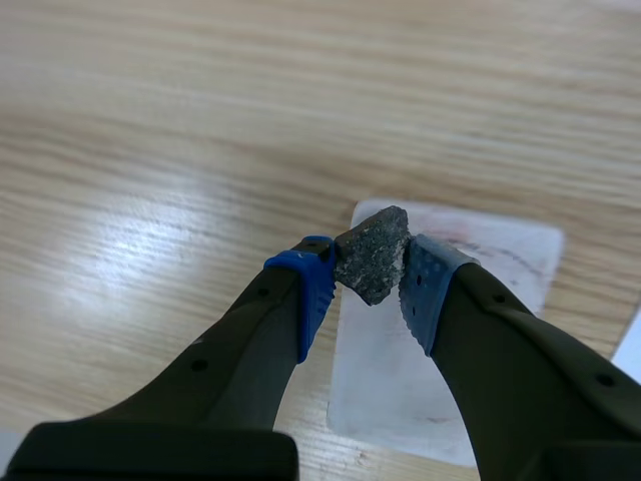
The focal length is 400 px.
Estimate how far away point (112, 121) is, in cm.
14.4
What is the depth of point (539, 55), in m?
0.108
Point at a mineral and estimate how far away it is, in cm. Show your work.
Position in the image: (374, 251)
Edge pixels: (359, 294), (378, 211)
Apparent size = √((378 − 359)² + (294 − 211)²) = 85 px
Real size ≈ 2.9 cm
Distance from the camera = focal length × real size / apparent size = 400 × 2.9 / 85 = 13.6 cm
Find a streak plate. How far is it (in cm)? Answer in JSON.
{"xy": [491, 261], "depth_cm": 13.2}
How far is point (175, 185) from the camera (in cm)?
14.9
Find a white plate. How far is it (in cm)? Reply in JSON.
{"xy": [386, 371], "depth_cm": 15.1}
